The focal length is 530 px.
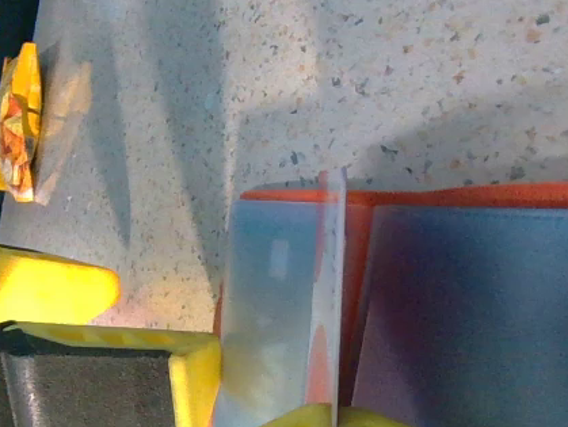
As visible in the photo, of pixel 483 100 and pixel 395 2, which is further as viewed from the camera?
pixel 395 2

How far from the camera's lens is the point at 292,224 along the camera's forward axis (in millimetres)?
145

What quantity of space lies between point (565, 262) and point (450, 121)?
0.046m

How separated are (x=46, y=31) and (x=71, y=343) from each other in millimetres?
509

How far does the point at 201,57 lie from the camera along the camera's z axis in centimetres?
23.7

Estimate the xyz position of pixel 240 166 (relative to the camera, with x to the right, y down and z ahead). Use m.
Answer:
(-0.015, -0.017, 0.193)

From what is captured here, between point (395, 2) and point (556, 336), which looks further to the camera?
point (395, 2)

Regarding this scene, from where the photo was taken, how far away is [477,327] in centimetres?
9.8

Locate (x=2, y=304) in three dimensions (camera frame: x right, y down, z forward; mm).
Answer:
(-114, 37, 222)

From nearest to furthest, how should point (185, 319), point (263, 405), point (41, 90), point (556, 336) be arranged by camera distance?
point (556, 336)
point (263, 405)
point (185, 319)
point (41, 90)

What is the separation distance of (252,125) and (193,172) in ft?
0.146

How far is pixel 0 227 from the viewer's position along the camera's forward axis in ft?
1.930

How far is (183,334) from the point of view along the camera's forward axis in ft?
0.528

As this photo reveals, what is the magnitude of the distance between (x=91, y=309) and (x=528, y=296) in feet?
0.663

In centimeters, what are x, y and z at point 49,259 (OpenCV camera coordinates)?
(-9.9, 2.0, 23.3)

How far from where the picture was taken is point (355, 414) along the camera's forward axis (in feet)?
0.275

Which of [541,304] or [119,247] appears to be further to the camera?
[119,247]

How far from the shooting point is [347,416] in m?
0.083

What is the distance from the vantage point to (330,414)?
84 mm

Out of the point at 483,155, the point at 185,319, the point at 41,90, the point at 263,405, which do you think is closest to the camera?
the point at 483,155

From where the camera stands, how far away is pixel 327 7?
166mm

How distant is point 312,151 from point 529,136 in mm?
70

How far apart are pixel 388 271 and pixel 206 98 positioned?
13.4 cm
